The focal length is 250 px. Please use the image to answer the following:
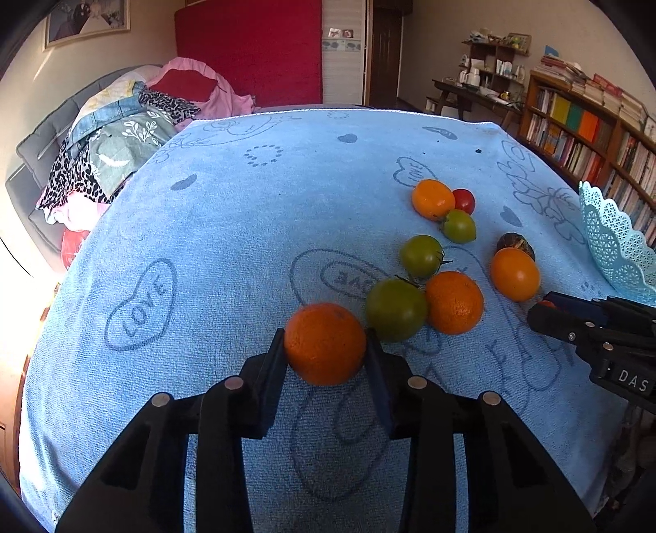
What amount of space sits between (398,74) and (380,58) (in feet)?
1.746

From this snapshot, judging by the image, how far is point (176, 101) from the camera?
92.8 cm

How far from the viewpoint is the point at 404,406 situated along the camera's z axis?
6.8cm

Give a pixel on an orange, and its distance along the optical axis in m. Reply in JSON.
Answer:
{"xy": [324, 345], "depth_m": 0.096}

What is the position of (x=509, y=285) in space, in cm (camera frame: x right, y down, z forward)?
(13.1, 1.1, 14.5)

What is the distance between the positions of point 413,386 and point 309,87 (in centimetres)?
315.8

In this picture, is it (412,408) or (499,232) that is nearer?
(412,408)

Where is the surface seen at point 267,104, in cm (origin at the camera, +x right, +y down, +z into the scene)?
(-68.0, -194.8, 244.9)

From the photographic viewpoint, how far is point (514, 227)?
215 millimetres

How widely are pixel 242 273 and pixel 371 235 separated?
10.2 cm

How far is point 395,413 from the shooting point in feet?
0.211

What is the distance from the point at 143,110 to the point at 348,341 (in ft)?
3.922

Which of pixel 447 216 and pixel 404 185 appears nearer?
pixel 447 216

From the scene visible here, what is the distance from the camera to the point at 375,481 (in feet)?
0.280

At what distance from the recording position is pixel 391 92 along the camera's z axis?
13.946ft

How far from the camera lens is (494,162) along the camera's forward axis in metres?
0.322

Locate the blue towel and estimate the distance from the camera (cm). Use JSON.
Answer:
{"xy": [230, 230], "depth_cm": 19.3}

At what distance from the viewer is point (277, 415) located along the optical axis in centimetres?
10.6

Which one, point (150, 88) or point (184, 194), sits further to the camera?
point (150, 88)
